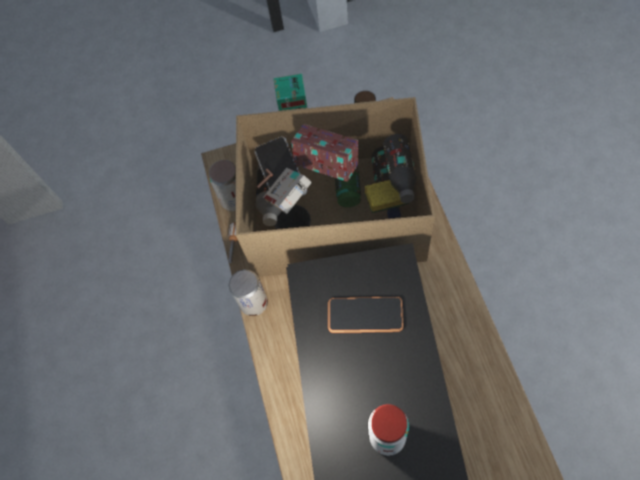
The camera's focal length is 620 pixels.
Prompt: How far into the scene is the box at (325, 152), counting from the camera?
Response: 4.3 ft

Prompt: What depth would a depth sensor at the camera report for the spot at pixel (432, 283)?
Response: 4.6 ft

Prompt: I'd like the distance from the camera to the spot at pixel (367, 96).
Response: 4.8 ft

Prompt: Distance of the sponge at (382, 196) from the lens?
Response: 4.5 ft

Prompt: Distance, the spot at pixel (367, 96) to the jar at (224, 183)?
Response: 1.3 ft

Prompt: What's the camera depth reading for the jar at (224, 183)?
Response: 4.6 ft

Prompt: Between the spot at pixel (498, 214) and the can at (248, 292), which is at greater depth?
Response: the spot at pixel (498, 214)

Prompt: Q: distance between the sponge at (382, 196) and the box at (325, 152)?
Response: 0.5 ft

